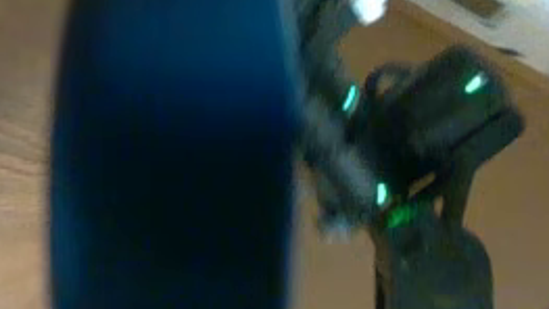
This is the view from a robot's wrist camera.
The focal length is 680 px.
What's the depth of the spot at pixel (441, 276) in this frame? Roughly is fine.
16 inches
Which one is less deep in the scene, the spot at pixel (518, 214) or the spot at pixel (337, 94)?
the spot at pixel (337, 94)
What's the length of the vector from the spot at pixel (337, 94) to the spot at pixel (1, 241)? Roughly is fine.
10 inches
